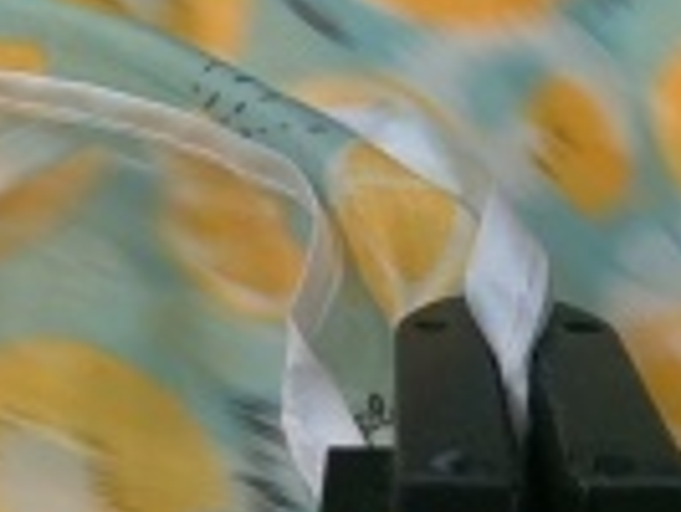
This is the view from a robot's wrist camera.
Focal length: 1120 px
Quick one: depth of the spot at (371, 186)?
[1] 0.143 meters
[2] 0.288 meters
1
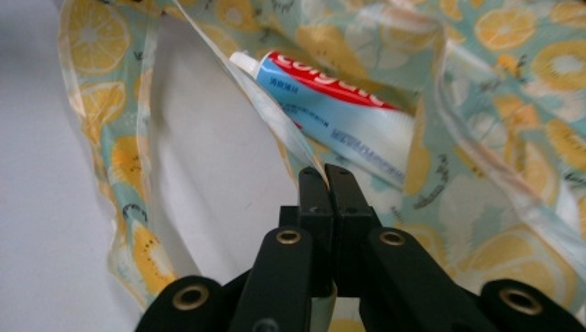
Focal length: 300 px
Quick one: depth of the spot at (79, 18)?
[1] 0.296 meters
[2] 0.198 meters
2
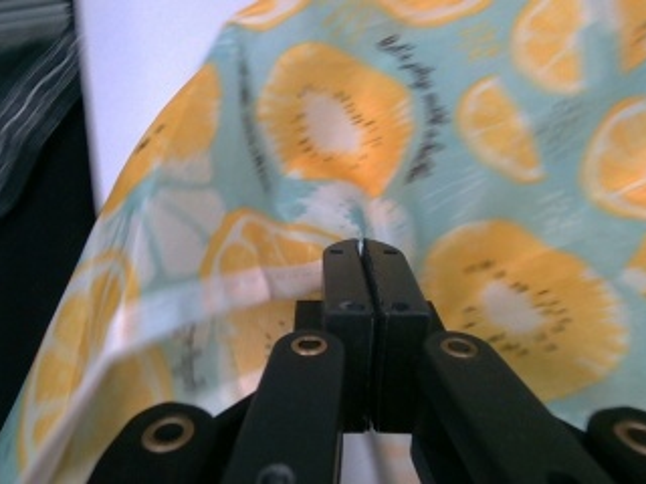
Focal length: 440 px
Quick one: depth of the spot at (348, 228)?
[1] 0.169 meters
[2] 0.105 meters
2
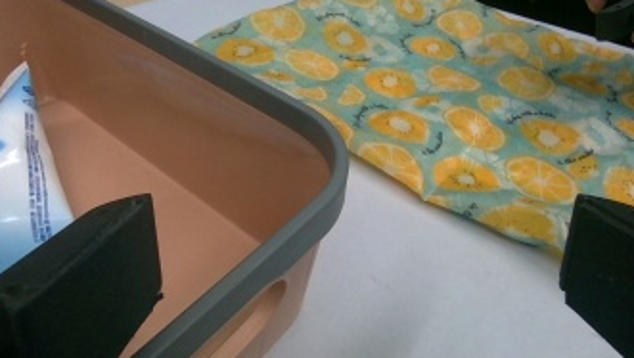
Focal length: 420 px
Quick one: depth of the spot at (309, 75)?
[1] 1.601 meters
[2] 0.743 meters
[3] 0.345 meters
3
